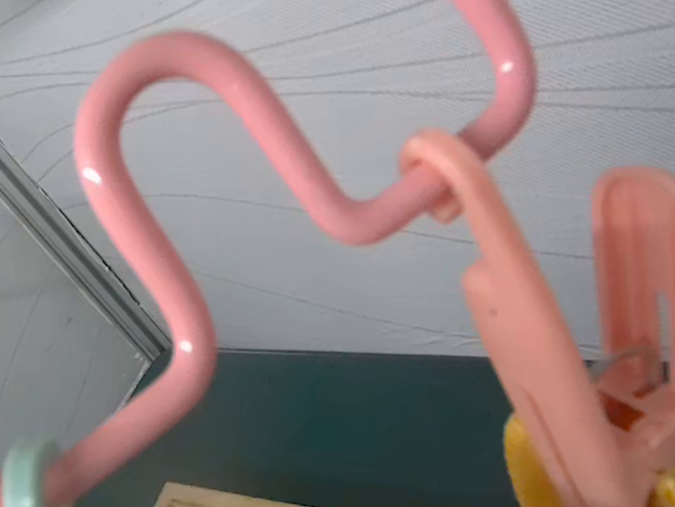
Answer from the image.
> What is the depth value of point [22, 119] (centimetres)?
66 cm.
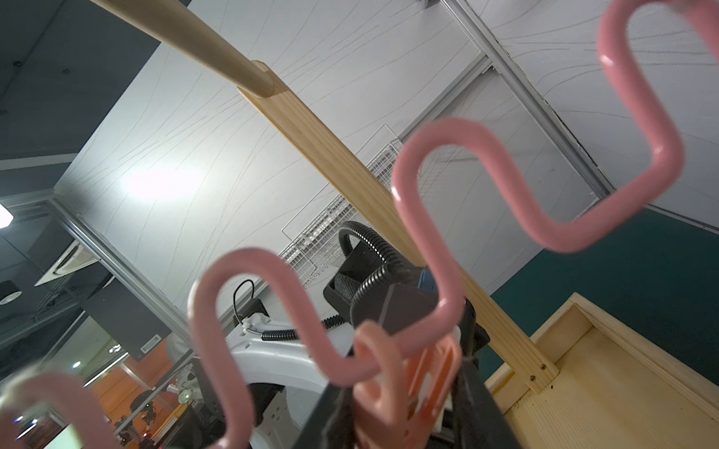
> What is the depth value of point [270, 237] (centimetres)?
85 cm.
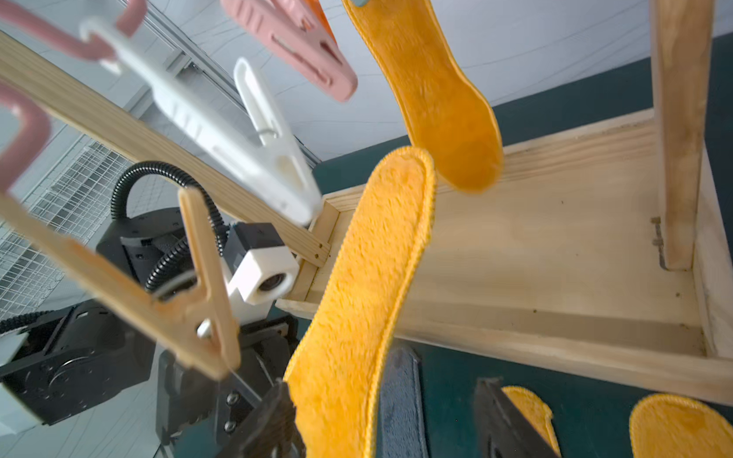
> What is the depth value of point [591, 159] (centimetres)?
35 cm.
